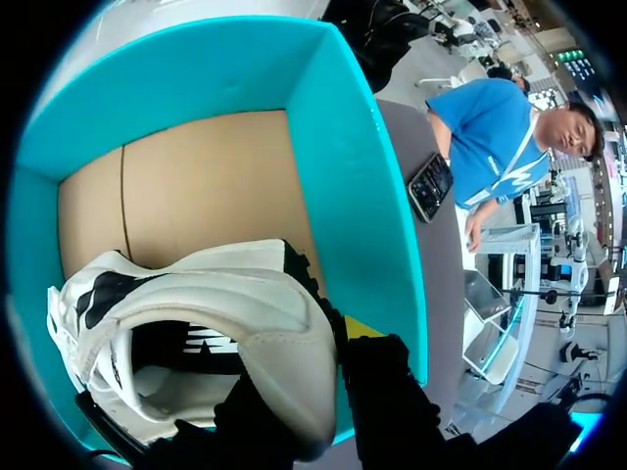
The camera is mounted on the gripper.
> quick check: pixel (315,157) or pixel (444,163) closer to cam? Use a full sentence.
The nearer to the camera, of pixel (315,157) and pixel (444,163), is pixel (315,157).
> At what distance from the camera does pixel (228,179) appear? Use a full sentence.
Measured from the camera, pixel (228,179) is 7.4 in away.
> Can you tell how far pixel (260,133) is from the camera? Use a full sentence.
The picture puts pixel (260,133) at a depth of 7.9 in.
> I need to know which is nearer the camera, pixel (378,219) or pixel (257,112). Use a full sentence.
Of pixel (378,219) and pixel (257,112), the one in front from the camera's view is pixel (378,219).
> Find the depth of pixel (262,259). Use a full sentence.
The z-distance from the camera to pixel (262,259) is 4.5 in.
